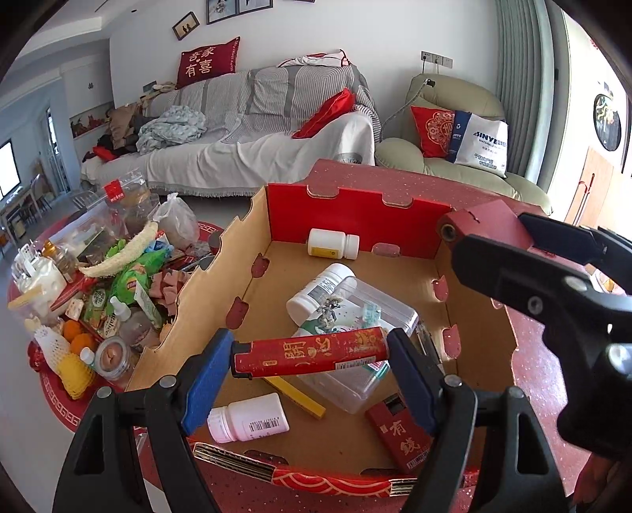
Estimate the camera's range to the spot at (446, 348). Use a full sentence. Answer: The distance between the lens and the spot at (446, 348) is 0.22 metres.
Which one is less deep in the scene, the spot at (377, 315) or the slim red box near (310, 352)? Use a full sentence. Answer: Between the spot at (377, 315) and the slim red box near (310, 352), the lens is nearest to the slim red box near (310, 352).
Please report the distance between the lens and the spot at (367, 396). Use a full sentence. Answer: From where the picture was taken, the spot at (367, 396) is about 0.13 metres away.
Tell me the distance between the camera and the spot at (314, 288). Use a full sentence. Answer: The spot at (314, 288) sits 0.23 metres from the camera.
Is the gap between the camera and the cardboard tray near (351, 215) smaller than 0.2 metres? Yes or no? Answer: no
